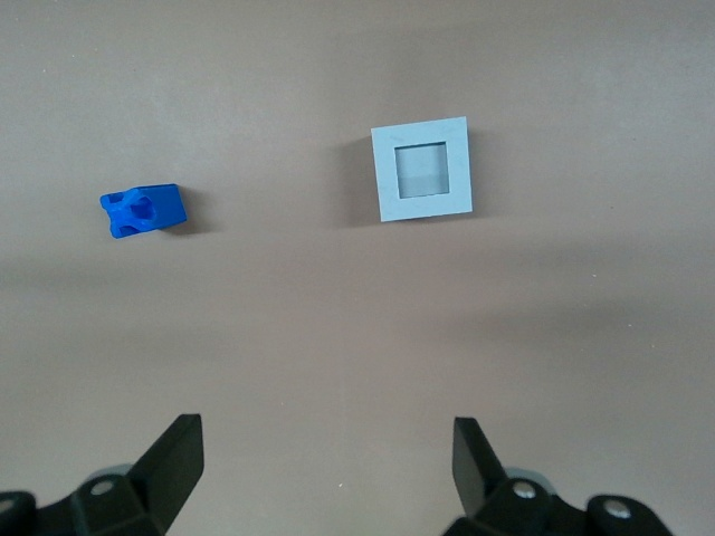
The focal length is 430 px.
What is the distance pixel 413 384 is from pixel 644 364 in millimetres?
286

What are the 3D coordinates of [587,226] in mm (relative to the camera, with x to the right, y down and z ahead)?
(259, -49, 495)

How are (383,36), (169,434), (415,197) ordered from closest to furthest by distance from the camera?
(169,434) → (415,197) → (383,36)

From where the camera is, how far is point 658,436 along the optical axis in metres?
0.550

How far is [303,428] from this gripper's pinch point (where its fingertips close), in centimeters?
45.1

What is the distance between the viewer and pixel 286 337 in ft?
1.780

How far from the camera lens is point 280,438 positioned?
57.7 cm

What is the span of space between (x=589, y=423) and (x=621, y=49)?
0.444 metres

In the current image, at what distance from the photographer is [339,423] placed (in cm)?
56.8

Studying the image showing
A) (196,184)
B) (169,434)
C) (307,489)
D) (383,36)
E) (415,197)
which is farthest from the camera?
(307,489)

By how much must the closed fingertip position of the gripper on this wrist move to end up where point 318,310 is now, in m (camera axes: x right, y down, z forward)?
(-0.044, -0.001, 0.378)

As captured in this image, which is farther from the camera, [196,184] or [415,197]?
[196,184]

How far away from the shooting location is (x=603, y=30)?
1.467 feet

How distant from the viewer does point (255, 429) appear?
0.575 meters

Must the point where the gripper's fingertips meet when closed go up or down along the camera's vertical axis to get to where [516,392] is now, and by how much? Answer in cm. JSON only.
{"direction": "down", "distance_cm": 10.4}

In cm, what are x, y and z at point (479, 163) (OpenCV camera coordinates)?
(13.2, -11.9, 48.4)

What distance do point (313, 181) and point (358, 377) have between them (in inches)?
9.92

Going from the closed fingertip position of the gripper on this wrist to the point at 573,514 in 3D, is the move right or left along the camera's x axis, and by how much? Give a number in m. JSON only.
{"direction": "right", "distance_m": 0.058}

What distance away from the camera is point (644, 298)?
1.676 feet

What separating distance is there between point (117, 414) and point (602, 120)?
0.706m

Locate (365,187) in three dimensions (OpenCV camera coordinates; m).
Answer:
(0.004, -0.094, 0.495)

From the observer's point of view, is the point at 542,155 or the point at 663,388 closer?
the point at 542,155

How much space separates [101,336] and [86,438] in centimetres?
15.8

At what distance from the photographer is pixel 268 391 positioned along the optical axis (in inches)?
22.10

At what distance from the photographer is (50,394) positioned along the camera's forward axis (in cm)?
57.6

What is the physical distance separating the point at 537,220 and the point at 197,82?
0.416m

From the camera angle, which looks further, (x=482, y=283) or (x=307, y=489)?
(x=307, y=489)
